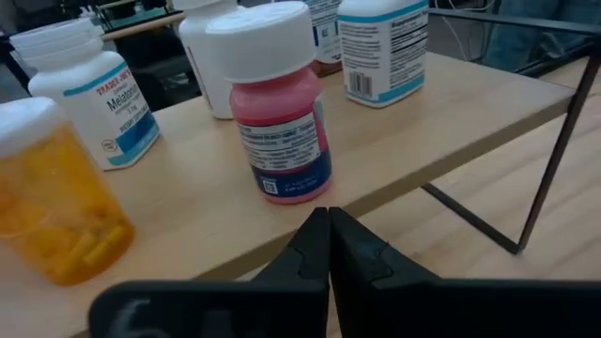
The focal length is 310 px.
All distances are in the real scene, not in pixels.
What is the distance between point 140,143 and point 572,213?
371 mm

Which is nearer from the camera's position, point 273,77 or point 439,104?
point 273,77

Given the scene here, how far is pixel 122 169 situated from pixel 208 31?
0.444ft

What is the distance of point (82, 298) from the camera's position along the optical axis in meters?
0.120

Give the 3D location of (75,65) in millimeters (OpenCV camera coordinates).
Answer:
(-128, -60, 170)

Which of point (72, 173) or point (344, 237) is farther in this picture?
point (72, 173)

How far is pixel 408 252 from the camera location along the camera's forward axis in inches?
10.94

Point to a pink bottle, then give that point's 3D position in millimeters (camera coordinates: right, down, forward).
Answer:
(282,141), at (-8, -12, 121)

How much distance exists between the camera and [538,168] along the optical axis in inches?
12.99

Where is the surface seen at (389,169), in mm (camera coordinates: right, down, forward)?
(42, -1, 147)

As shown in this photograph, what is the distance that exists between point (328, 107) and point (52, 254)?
0.167 m

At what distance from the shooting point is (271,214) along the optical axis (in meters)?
0.137

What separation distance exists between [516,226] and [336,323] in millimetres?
188

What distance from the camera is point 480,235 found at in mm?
277

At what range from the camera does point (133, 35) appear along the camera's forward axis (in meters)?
3.096

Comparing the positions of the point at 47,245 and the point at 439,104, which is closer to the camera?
the point at 47,245

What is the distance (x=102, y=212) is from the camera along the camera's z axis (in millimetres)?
127

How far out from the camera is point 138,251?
0.442ft
